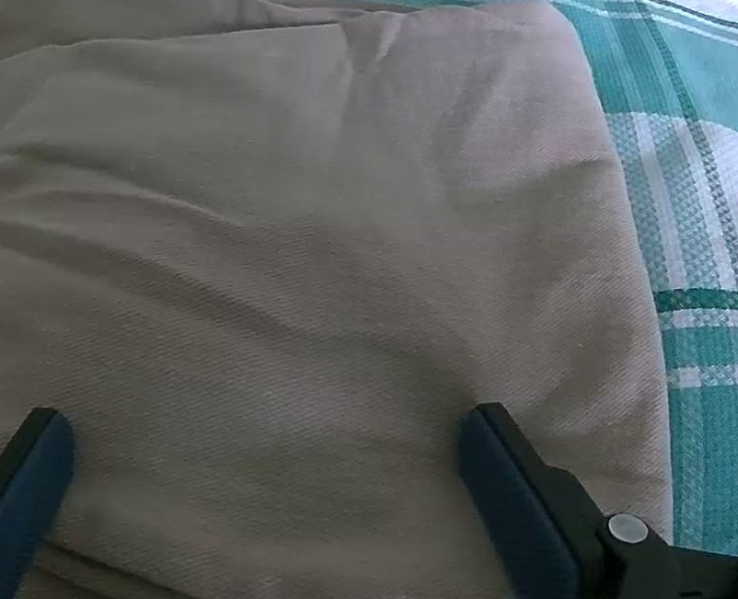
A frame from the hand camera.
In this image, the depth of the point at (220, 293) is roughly 126 millimetres.
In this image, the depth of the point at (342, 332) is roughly 127 millimetres.
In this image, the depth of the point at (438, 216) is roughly 145 millimetres.
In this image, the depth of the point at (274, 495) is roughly 110 millimetres.
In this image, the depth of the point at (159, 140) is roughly 152 millimetres.
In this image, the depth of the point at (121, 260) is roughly 127 millimetres.
